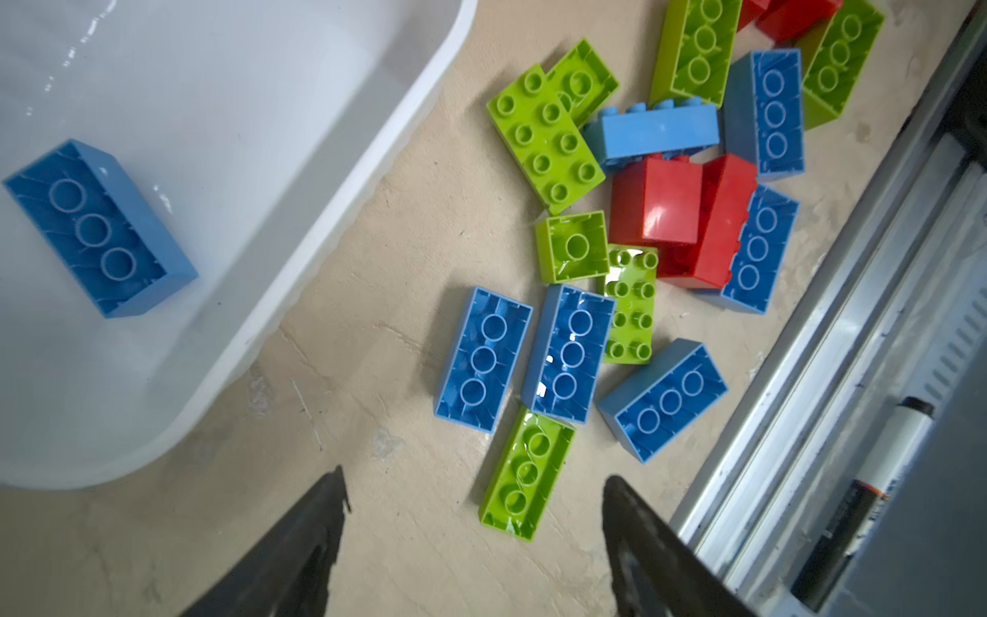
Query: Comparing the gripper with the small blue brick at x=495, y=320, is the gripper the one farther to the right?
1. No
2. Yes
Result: 1. No
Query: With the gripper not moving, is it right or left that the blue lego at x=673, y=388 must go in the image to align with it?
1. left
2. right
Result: 1. left
